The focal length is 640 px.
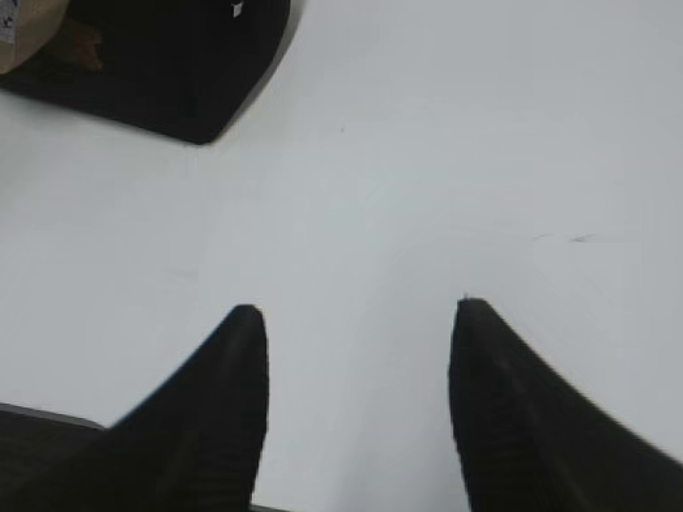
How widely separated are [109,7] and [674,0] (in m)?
0.383

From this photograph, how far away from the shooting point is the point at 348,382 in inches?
12.22

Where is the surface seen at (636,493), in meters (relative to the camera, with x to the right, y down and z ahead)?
(0.030, 0.024, 0.065)

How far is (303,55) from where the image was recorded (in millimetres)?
427

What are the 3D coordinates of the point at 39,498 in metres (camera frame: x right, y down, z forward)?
(-0.029, 0.023, 0.066)

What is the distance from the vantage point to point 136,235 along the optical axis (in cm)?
35.6

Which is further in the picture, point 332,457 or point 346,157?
point 346,157

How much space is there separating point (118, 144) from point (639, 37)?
35.2cm

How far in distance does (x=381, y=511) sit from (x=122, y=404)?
0.129 metres

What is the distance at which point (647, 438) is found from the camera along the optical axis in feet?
0.957

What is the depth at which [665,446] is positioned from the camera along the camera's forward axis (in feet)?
0.951

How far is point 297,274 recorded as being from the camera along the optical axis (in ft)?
1.118

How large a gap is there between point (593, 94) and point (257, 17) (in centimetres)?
21.9

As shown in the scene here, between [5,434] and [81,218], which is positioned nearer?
[5,434]

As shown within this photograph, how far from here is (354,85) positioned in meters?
0.411

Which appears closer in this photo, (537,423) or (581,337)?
(537,423)

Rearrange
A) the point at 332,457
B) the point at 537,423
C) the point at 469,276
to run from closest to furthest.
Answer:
the point at 537,423 → the point at 332,457 → the point at 469,276

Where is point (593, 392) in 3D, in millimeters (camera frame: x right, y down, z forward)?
(119, 64, 304)

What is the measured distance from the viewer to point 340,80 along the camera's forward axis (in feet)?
1.360

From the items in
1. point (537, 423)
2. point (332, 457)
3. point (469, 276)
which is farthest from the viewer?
point (469, 276)

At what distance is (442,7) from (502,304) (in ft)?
0.781

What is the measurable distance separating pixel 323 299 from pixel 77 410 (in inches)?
4.91

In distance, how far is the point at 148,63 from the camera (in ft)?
1.167
